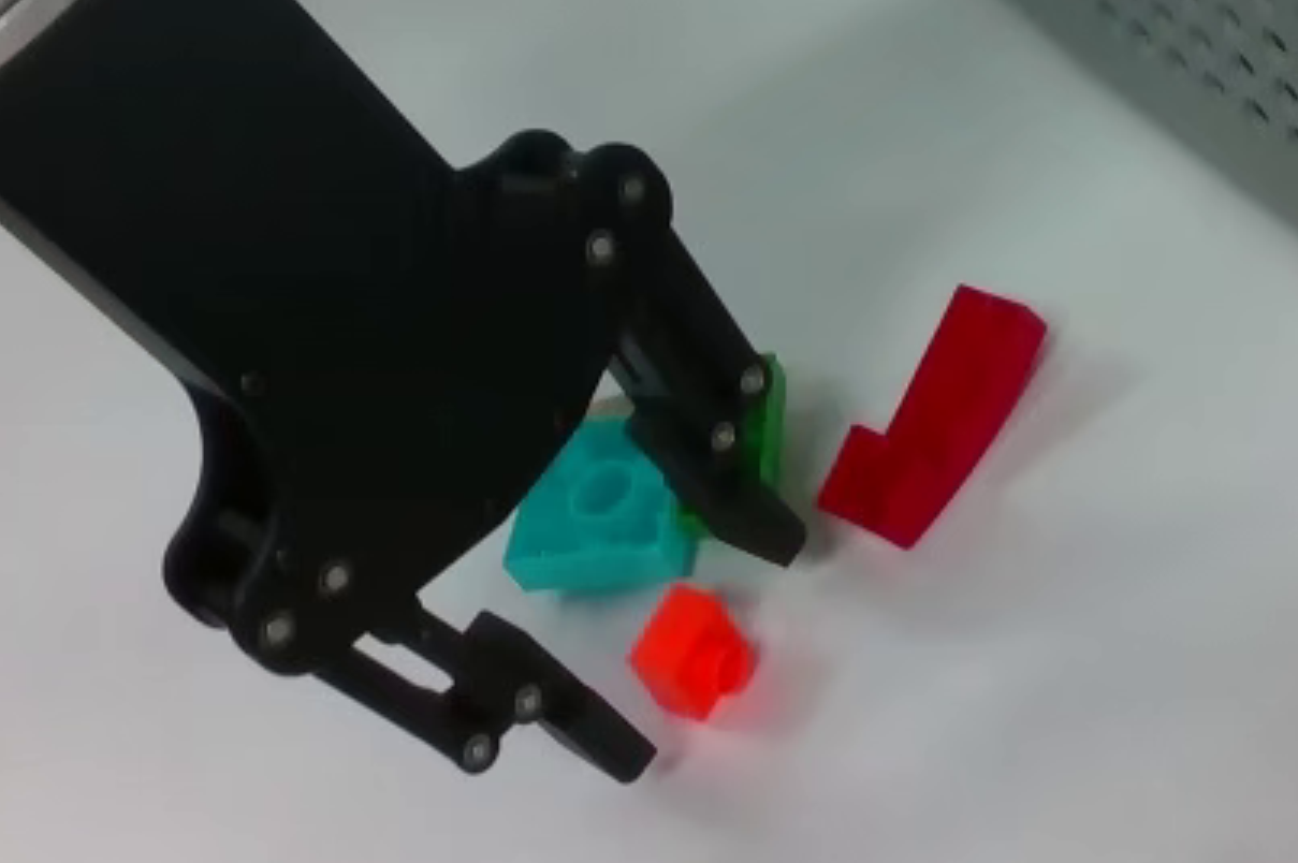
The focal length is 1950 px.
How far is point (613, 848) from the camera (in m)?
0.312
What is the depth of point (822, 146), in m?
0.405
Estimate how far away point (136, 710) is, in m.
0.376
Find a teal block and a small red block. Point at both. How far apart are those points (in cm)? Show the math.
Teal block: at (603, 513), depth ≈ 34.0 cm
Small red block: at (694, 648), depth ≈ 31.3 cm
Offset in the image plane ≈ 2.4 cm
Depth offset = 34.0 − 31.3 = 2.7 cm
Total distance = √(offset in the image plane² + depth offset²) = √(2.4² + 2.7²) = 3.6 cm
